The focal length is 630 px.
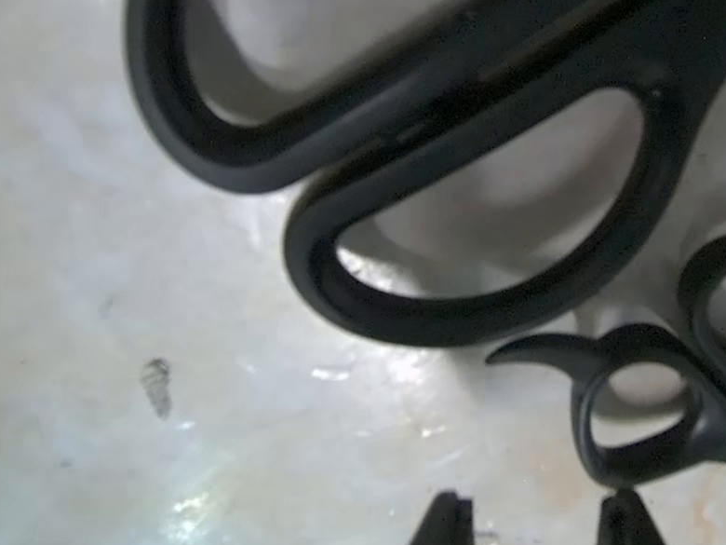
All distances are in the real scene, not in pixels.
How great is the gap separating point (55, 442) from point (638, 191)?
10.0 cm

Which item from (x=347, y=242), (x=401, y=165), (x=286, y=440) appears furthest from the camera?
(x=286, y=440)

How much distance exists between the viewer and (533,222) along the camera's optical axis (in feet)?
0.29

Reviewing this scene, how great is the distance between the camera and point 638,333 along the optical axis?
0.10 metres

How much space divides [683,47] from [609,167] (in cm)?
2.3

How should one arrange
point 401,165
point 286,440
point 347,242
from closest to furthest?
1. point 401,165
2. point 347,242
3. point 286,440

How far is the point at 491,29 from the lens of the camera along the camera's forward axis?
0.07 m

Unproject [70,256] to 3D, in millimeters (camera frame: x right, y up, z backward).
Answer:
(-37, 3, -101)

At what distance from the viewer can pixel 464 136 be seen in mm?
72

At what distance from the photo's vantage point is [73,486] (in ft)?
0.43

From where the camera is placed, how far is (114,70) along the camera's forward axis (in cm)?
8.4

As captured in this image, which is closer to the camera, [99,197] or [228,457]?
[99,197]

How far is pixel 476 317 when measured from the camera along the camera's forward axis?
90 mm

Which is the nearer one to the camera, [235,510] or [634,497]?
[634,497]

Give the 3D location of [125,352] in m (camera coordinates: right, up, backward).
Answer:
(-0.033, -0.010, -0.111)

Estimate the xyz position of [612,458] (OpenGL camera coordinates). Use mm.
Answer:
(45, -32, -111)

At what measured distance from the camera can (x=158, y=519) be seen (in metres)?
0.14

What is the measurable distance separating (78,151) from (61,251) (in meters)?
0.01

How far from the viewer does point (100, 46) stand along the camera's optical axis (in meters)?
0.08

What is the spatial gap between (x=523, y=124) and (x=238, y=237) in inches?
1.75

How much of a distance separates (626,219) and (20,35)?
0.07 meters

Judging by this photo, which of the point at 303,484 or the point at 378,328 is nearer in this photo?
the point at 378,328

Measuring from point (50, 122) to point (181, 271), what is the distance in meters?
0.02
